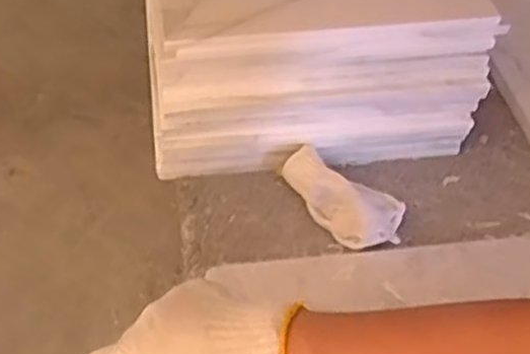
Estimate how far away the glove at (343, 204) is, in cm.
65.1
